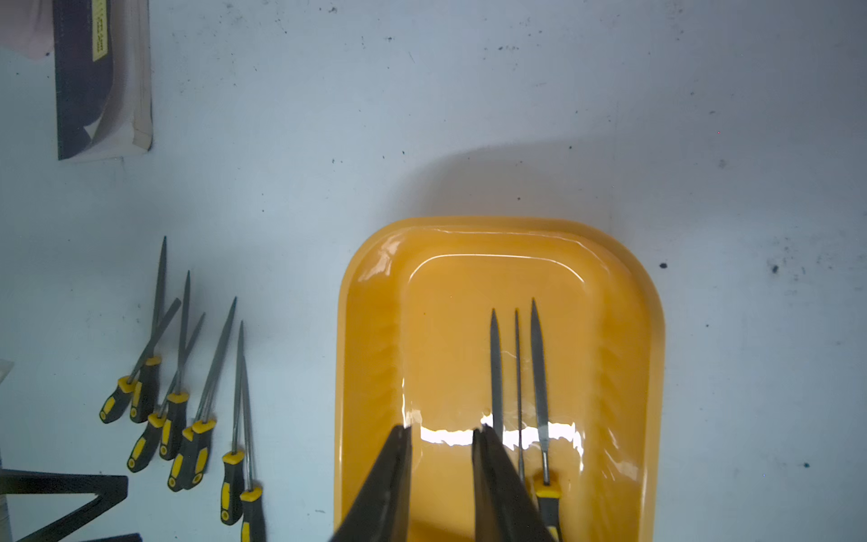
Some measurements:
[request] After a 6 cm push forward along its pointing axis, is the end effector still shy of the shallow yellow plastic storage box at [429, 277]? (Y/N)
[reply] Y
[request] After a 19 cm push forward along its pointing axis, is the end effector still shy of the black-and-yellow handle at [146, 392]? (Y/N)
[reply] N
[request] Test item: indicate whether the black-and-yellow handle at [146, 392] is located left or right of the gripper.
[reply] left
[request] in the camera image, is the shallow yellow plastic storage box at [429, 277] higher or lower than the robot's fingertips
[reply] higher
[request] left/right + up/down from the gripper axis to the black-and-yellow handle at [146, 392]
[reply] left by 28.5 cm, then down by 14.5 cm
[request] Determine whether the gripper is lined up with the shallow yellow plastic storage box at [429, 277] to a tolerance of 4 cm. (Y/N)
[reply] Y
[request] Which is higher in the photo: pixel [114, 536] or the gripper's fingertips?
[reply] the gripper's fingertips
